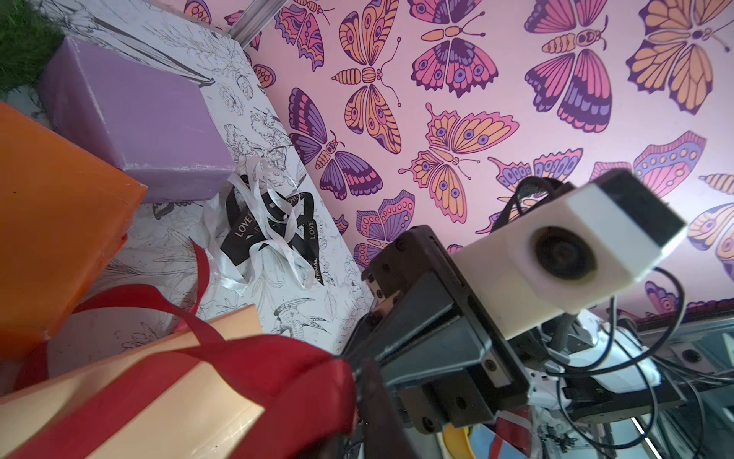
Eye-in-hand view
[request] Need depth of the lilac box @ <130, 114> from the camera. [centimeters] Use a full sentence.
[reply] From where the picture was taken, the lilac box @ <130, 114> is about 25.5 cm away.
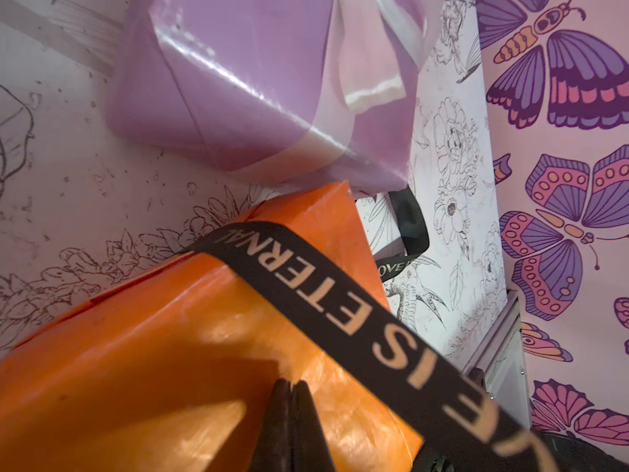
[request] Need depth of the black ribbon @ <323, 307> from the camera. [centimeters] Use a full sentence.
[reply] From where the picture was taken, the black ribbon @ <323, 307> is about 7.4 cm away.
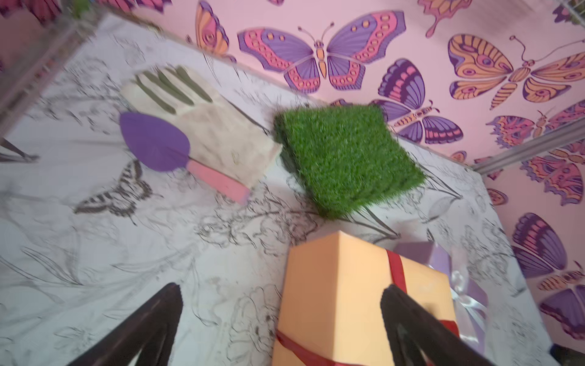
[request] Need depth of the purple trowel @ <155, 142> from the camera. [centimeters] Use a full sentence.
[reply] From where the picture was taken, the purple trowel @ <155, 142> is about 30.0 cm away.
